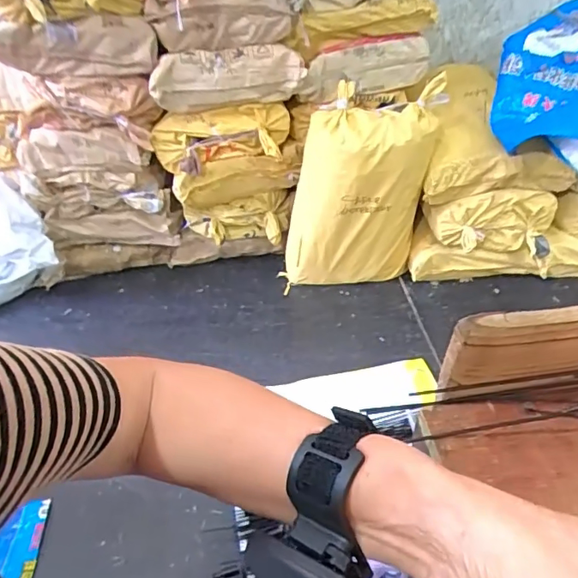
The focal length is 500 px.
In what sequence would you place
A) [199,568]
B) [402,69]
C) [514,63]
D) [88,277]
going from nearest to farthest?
[199,568], [514,63], [402,69], [88,277]

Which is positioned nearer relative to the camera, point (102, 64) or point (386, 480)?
point (386, 480)

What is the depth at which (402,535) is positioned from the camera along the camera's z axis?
8.36 inches

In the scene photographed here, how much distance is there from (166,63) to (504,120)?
1009 mm

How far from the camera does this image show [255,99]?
5.095ft

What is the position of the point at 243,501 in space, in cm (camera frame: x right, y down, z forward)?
(-2.6, 11.9, 27.8)

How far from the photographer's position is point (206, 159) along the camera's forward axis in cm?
162.5

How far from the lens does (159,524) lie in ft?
3.64

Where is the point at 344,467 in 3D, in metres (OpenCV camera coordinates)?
(0.026, 0.084, 0.233)

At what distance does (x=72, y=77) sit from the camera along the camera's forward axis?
1.47 metres

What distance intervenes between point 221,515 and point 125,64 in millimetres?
1267

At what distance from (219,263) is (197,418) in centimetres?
167.2

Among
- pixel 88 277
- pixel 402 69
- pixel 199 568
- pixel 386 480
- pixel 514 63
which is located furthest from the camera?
pixel 88 277

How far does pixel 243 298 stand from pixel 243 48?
804 mm

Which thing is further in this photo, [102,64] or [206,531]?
[102,64]

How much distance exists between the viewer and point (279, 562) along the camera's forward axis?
24.3 cm

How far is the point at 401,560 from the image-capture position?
0.22 m

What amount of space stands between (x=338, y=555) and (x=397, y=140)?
1345mm

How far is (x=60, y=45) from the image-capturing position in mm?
1370

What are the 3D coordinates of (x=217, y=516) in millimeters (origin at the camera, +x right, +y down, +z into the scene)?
(-160, 509, 1108)

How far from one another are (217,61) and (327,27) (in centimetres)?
34.8

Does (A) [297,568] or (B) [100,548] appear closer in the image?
(A) [297,568]

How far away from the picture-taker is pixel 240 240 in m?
1.86
